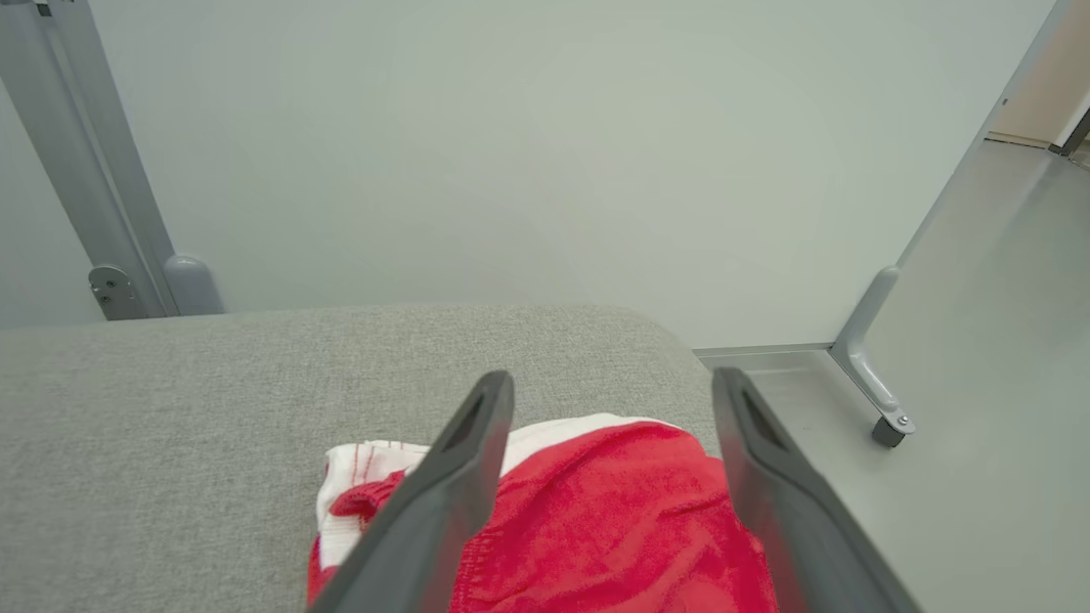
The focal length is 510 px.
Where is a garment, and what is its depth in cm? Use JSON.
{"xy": [604, 562], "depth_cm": 17.2}
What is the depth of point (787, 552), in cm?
7.1
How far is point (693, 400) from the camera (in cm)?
31.3
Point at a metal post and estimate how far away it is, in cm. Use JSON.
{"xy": [93, 182], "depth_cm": 44.3}
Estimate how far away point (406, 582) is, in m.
0.064
